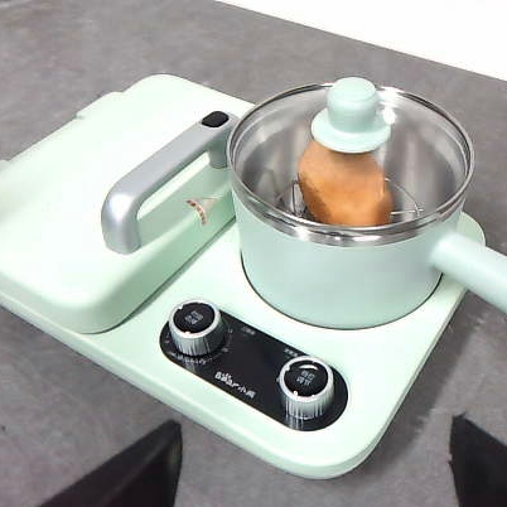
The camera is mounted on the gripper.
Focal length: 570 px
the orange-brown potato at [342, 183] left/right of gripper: Right.
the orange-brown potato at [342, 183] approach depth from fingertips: 24.9 cm.
